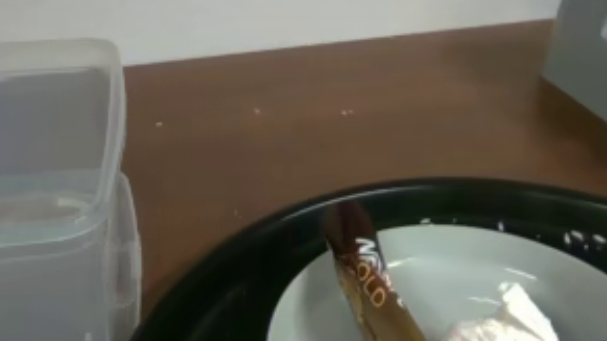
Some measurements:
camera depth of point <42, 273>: 24.4 cm
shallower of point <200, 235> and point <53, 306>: point <53, 306>
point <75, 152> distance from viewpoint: 41.1 cm
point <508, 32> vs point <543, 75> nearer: point <543, 75>
